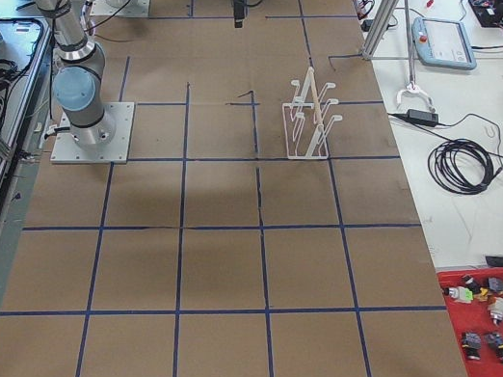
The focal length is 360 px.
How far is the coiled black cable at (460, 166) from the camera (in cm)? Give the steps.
Edges: (428, 166), (493, 166)
Physical span ≈ 21.3 cm
Span in pixels = 493 - 428 = 65 px
Depth = focal length * physical span / span in pixels = 360 * 21.3 / 65 = 118.0 cm
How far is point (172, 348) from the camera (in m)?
0.90
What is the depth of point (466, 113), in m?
1.36
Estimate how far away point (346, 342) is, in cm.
90.6
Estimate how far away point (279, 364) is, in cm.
88.3
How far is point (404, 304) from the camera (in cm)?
95.0
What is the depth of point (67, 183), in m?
1.14
